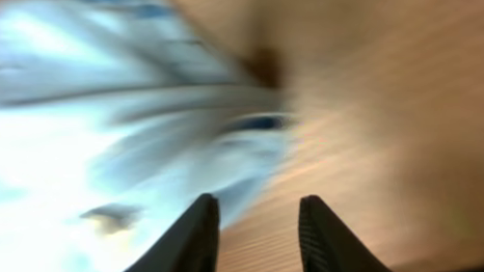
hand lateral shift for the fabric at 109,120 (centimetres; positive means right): -7.3
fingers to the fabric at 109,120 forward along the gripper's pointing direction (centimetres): 7.2
